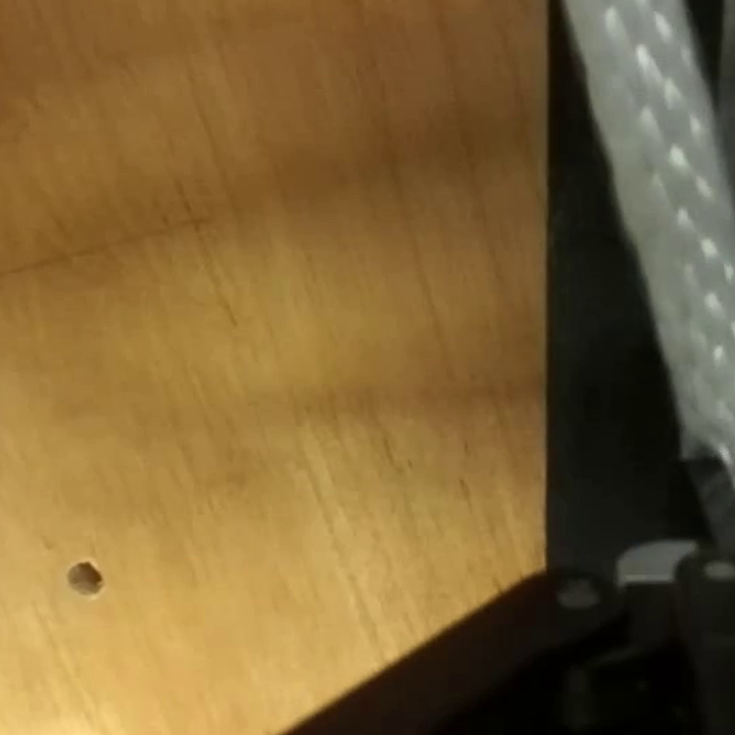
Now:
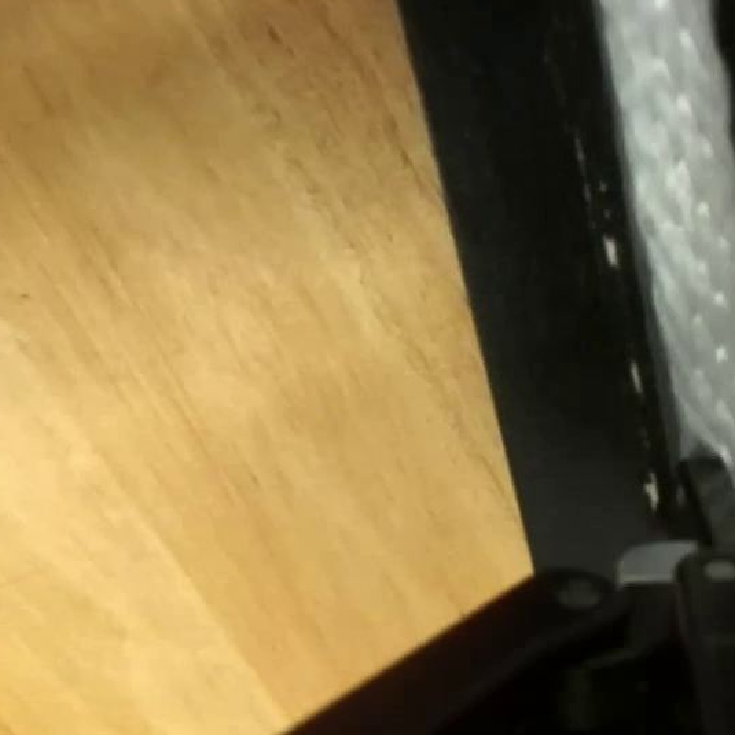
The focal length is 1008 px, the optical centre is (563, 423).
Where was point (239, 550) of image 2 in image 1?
out of view
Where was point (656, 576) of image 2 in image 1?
on the gripper
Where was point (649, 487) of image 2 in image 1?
moved
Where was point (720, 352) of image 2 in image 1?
moved
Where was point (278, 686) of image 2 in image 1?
out of view
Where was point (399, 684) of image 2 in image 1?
on the gripper
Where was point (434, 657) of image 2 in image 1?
on the gripper
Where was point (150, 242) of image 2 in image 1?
out of view
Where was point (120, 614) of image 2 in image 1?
out of view
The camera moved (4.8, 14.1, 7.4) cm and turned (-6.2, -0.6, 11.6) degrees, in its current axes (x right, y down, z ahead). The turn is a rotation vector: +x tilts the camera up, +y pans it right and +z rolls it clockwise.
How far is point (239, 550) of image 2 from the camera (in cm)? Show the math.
In image 1: out of view, so can't triangulate
Estimated depth ≈ 25.4 cm
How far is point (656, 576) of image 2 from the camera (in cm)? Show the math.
In image 1: it moves with the camera, so can't triangulate
Estimated depth ≈ 14.2 cm
